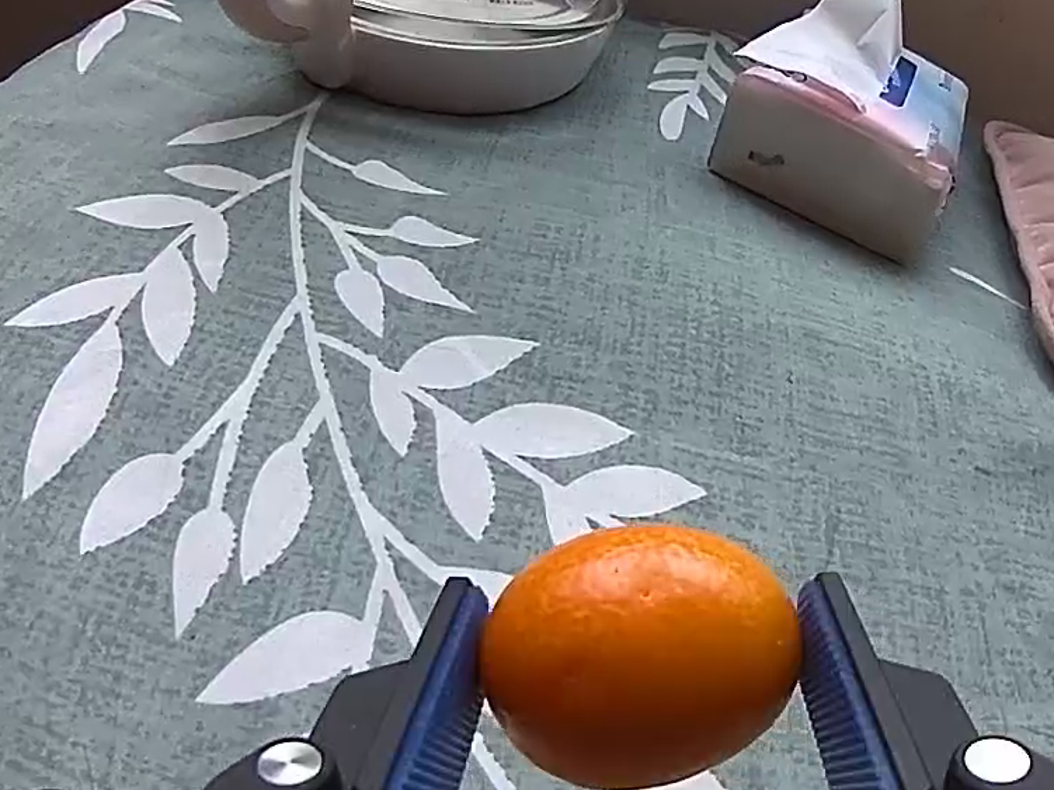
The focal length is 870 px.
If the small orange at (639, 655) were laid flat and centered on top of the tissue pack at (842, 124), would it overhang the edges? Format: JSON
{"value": "no"}
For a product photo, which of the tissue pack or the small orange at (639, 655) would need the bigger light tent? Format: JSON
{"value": "the tissue pack"}
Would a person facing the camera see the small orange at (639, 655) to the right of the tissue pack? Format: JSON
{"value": "yes"}
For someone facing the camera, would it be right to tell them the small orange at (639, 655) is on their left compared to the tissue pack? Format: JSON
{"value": "no"}
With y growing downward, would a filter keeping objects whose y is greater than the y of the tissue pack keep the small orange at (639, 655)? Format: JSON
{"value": "yes"}
